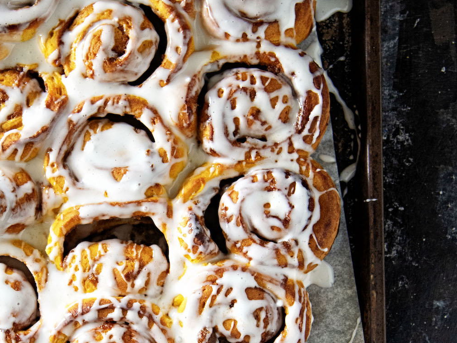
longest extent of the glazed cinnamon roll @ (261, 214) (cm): 8.2
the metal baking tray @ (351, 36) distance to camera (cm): 61.0
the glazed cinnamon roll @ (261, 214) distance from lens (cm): 56.4
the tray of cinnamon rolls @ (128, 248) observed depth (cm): 57.0
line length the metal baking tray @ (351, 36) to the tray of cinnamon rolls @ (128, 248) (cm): 17.5
